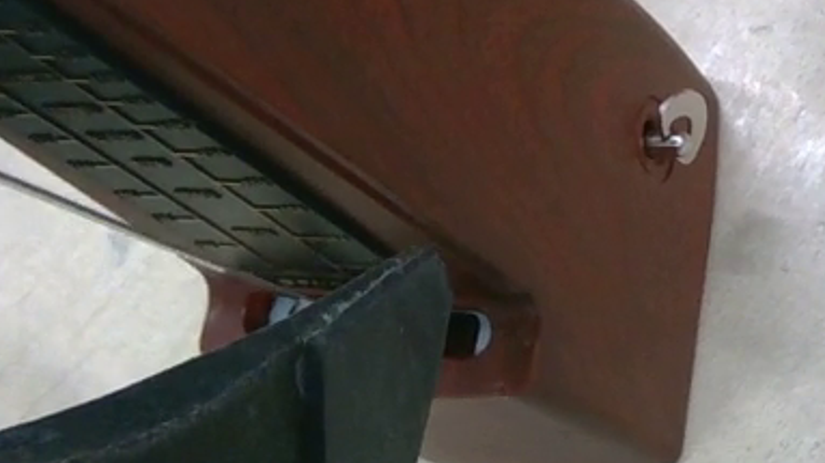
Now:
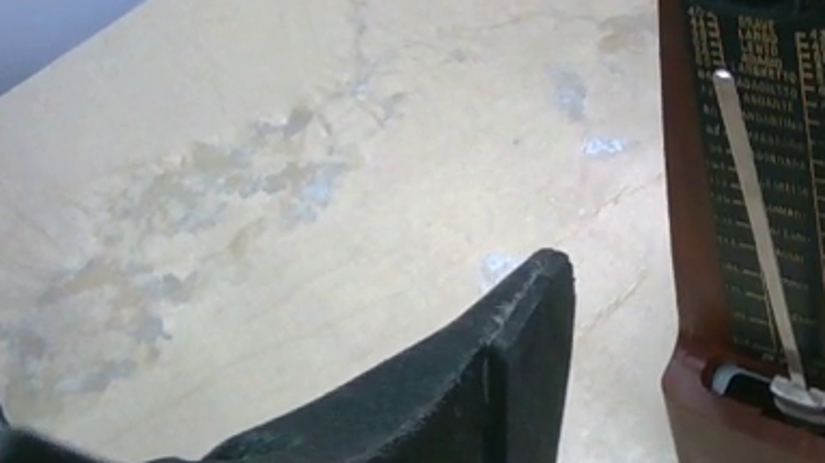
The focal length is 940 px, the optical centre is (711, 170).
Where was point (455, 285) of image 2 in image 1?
[84, 265]
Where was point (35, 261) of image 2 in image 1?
out of view
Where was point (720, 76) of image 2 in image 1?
moved
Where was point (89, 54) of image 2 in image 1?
out of view
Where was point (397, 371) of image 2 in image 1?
on the gripper
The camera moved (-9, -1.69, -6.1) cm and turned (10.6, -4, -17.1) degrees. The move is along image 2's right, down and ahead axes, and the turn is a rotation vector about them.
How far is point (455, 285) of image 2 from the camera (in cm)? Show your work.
In image 1: (84, 265)
Lens distortion: too large to triangulate
Estimated depth ≈ 37.0 cm
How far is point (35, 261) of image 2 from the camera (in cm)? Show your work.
In image 1: out of view, so can't triangulate
Estimated depth ≈ 43.1 cm
